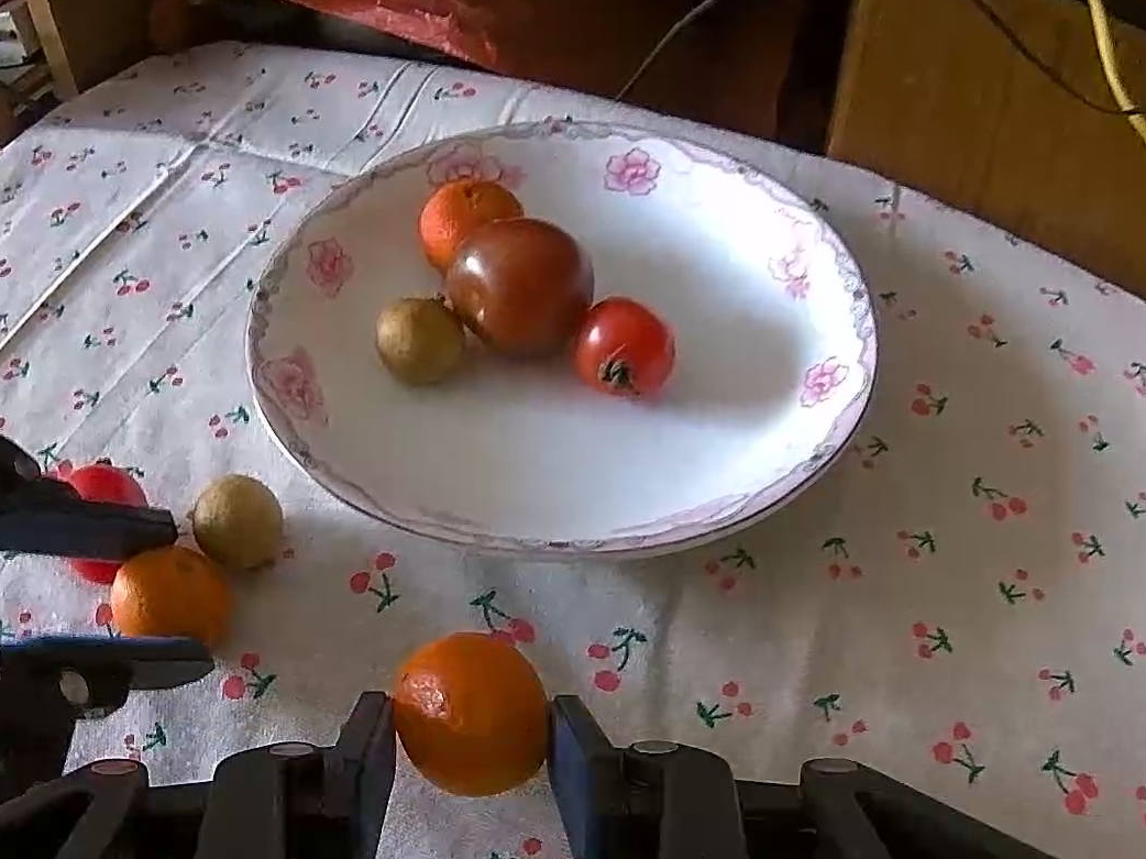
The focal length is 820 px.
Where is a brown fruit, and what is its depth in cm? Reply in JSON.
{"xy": [518, 278], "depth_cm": 21.9}
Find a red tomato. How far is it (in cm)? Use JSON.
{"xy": [623, 338], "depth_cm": 21.5}
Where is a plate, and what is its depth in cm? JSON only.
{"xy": [506, 458], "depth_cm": 22.4}
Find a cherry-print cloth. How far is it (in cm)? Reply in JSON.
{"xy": [1001, 606], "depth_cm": 18.8}
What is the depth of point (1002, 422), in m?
0.220
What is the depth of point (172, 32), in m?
0.388
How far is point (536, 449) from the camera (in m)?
0.226
